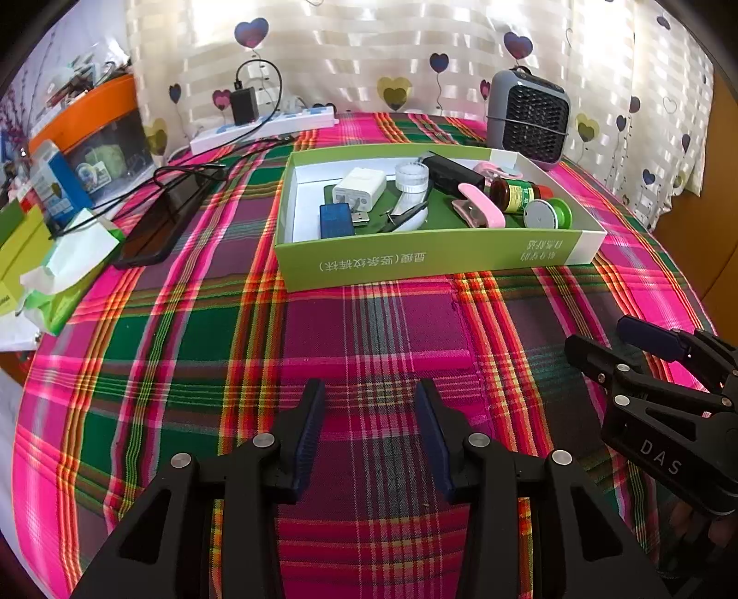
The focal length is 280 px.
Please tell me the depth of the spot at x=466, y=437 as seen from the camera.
3.0 inches
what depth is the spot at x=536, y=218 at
7.3 inches
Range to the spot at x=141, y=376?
5.0 inches
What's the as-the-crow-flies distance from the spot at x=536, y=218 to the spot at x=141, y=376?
11.7 inches
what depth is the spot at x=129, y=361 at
5.2 inches
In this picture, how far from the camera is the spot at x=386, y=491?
3.9 inches
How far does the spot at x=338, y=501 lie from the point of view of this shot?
3.8 inches
